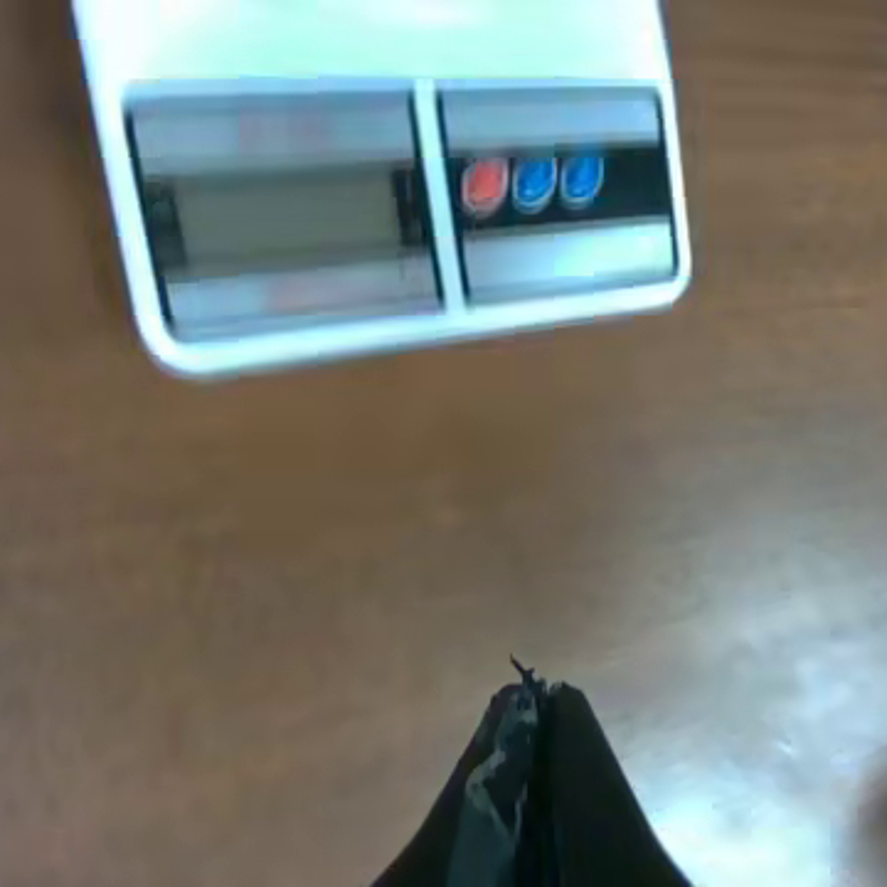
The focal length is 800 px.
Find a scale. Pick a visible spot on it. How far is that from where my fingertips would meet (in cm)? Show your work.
Where the fingertips would meet: at (547, 727), depth ≈ 9.5 cm
Scale: at (392, 161), depth ≈ 20.4 cm
Ahead = object depth - fingertip depth = 20.4 - 9.5 = 10.9 cm
Right of the fingertips ≈ -4.1 cm
Down from the fingertips ≈ -10.6 cm
Straight-line distance = sqrt(ahead^2 + right^2 + down^2) = sqrt(10.9^2 + (-4.1)^2 + (-10.6)^2) = 15.7 cm
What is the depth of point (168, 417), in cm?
20.0
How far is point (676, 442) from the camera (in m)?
0.255
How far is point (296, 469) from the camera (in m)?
0.211
